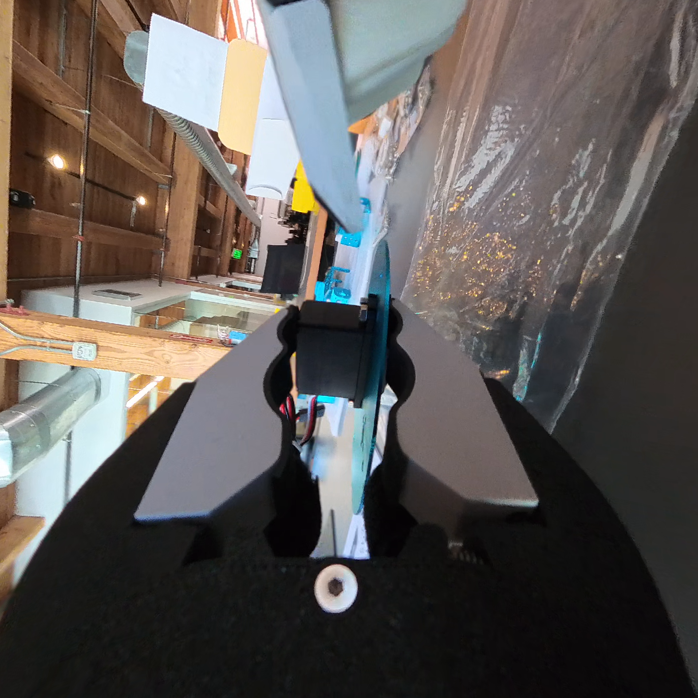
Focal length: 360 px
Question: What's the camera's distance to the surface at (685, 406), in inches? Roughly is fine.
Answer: about 3 in

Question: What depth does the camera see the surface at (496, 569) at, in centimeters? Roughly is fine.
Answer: about 6 cm

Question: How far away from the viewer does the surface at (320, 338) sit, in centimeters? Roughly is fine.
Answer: about 14 cm

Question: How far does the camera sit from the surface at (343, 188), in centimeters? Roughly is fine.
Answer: about 12 cm

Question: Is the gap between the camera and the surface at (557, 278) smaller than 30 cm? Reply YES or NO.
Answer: YES

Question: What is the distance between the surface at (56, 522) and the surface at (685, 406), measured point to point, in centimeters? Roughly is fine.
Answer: about 13 cm

